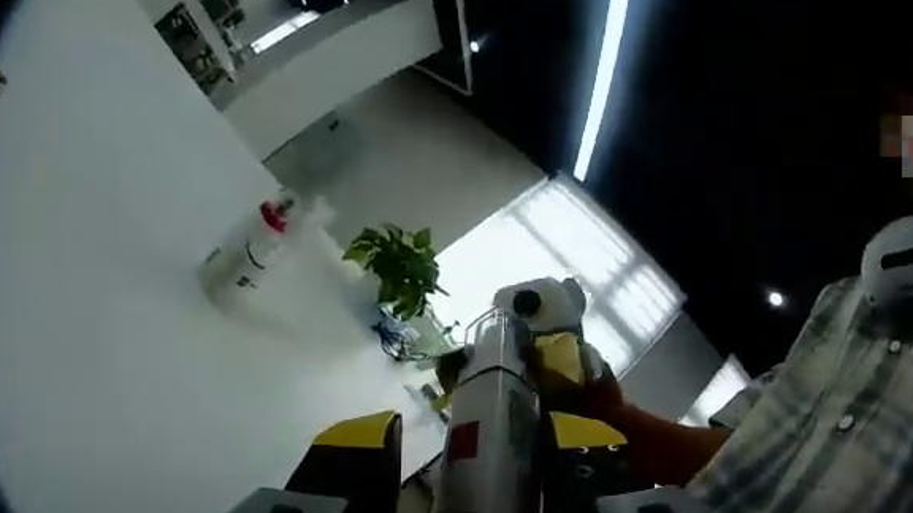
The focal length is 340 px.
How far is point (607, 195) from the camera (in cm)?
293.8
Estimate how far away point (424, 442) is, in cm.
68.1
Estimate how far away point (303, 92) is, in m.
2.325
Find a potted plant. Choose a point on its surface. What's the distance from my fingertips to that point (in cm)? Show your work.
Where the fingertips would meet: at (461, 392), depth ≈ 12.4 cm
Potted plant: at (393, 254), depth ≈ 116.0 cm
Forward = object depth − fingertip depth = 116.0 − 12.4 = 103.6 cm
Right of the fingertips ≈ -25.8 cm
Down from the fingertips ≈ -8.3 cm
Straight-line distance = √(forward² + right² + down²) = √(103.6² + (-25.8)² + (-8.3)²) = 107.1 cm
